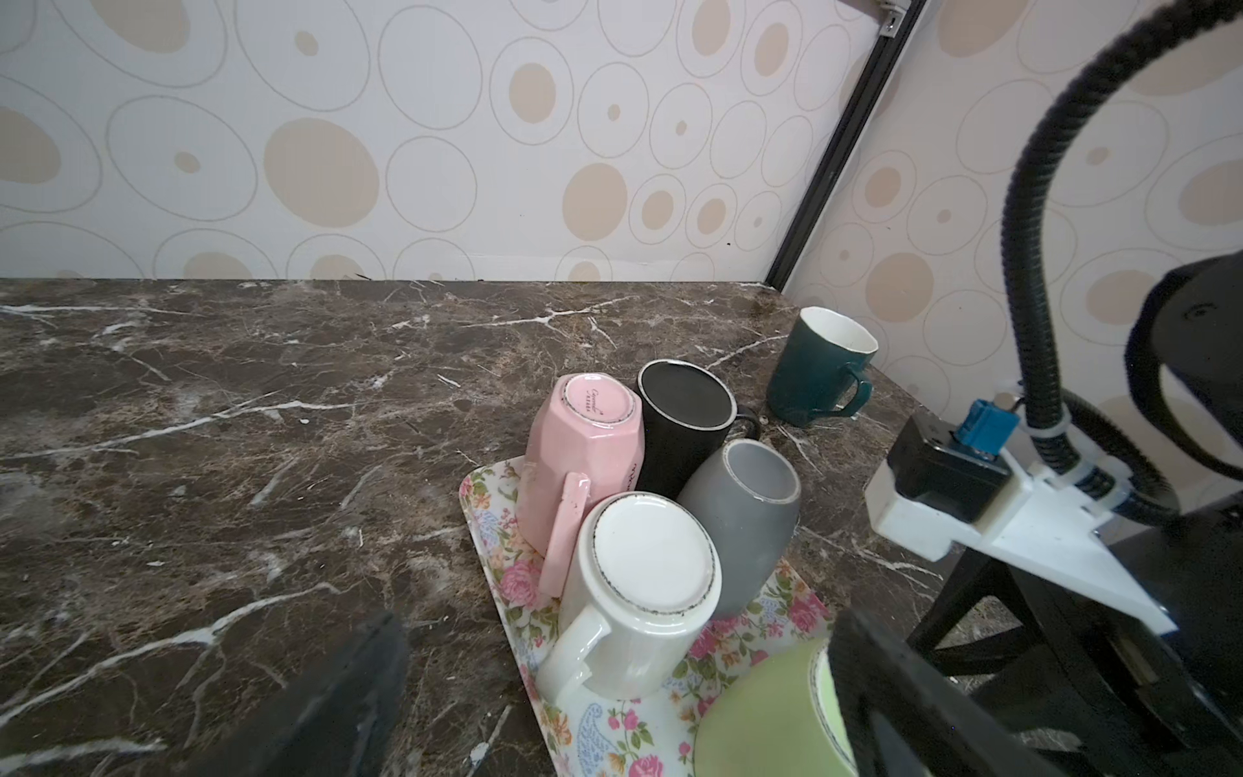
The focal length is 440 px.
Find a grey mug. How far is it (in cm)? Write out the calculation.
Position in the image: (739, 524)
Edge pixels: (723, 444), (766, 581)
Size in pixels = sqrt((766 - 723)^2 + (581 - 444)^2) = 144 px
Physical size: about 8.8 cm
Distance from the camera = focal length * physical size / size in pixels = 440 * 8.8 / 144 = 26.9 cm
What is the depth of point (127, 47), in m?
0.36
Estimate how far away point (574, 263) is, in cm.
68.0
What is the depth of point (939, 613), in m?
0.22
